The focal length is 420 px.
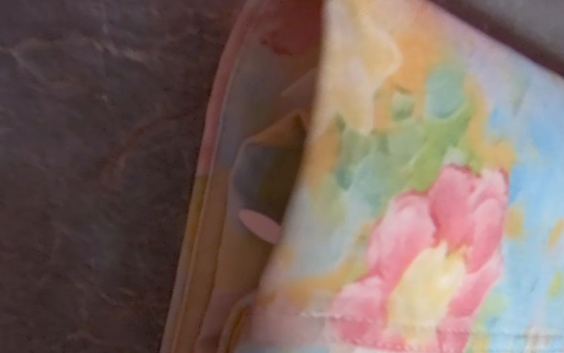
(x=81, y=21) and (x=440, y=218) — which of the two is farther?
(x=440, y=218)

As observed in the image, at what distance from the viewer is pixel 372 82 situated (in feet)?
0.28

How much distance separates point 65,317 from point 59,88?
42 millimetres

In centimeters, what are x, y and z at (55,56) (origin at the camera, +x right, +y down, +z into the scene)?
(-4.1, -2.0, 7.3)

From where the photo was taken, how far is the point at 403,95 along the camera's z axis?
8.9cm

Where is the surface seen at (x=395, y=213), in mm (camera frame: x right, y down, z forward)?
(22, 8, 90)

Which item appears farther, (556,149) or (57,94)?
(556,149)

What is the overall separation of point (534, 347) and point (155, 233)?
0.364 feet

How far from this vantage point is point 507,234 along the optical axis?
110 mm

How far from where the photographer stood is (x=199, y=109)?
0.09 meters

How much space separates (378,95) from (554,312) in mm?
89

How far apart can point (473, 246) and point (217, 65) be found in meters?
0.07

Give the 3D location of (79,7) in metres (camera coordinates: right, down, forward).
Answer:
(-0.037, -0.029, 0.075)

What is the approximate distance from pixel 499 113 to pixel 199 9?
0.07m

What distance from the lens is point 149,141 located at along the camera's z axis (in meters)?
0.08

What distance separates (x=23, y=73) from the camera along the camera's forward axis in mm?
70

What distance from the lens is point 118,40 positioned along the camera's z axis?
79mm

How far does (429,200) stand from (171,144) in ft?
0.18

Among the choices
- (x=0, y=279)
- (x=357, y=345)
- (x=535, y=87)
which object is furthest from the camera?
(x=535, y=87)

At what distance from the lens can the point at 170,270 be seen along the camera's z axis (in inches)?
3.51

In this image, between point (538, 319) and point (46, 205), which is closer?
point (46, 205)

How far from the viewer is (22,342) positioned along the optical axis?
0.07 meters

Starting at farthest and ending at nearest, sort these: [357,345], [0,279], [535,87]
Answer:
[535,87] → [357,345] → [0,279]
